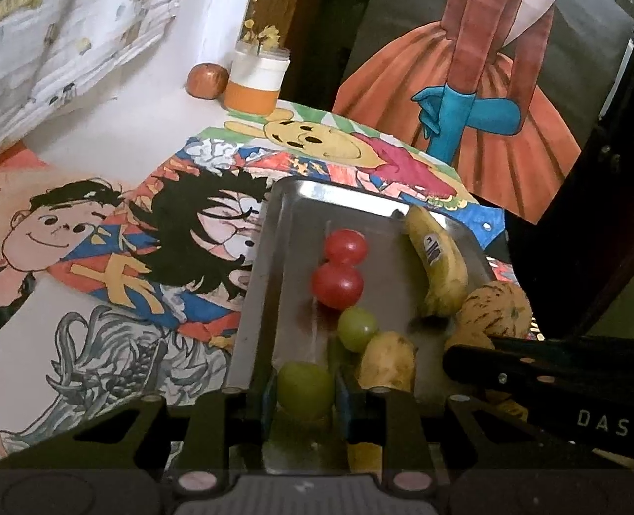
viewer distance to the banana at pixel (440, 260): 27.1 centimeters.
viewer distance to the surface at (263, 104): 50.4 centimeters.
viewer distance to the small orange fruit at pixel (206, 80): 50.3 centimeters.
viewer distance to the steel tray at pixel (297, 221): 30.6 centimeters.
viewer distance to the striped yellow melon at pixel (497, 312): 20.8 centimeters.
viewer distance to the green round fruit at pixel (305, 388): 14.0 centimeters.
